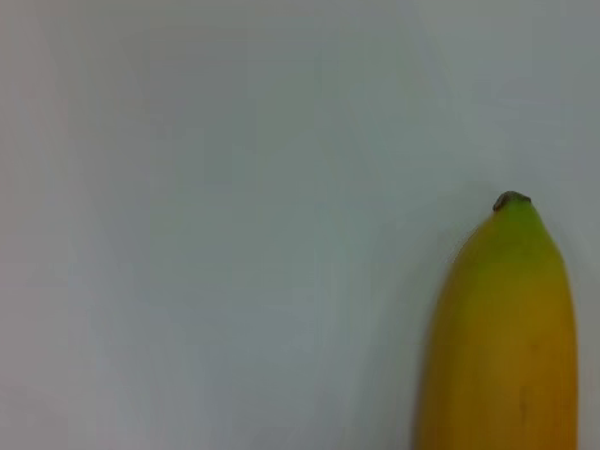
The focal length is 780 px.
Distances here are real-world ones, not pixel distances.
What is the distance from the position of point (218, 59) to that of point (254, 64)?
0.012 metres

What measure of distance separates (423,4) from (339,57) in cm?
3.3

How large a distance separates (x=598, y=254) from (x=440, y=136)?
58 mm

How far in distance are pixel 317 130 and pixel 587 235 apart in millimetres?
86

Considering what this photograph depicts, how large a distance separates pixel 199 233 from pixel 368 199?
52 millimetres

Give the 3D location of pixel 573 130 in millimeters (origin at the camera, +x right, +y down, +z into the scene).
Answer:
(83, -29, 239)

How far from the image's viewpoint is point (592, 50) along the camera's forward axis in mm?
247

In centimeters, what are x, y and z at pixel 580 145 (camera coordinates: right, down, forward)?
(8.5, -2.4, 23.8)

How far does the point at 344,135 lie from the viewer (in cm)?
24.2

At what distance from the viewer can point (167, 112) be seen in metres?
0.247

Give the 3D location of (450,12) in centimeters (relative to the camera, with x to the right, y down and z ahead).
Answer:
(4.8, -6.9, 25.4)

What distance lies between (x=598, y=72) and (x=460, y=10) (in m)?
0.047

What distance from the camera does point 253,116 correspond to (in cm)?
24.5

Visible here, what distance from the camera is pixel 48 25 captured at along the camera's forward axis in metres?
0.260

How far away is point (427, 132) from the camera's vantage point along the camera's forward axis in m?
0.241

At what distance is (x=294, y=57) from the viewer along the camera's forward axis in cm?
25.1

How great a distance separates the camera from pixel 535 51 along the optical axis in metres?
0.248

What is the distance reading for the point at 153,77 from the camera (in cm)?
25.1
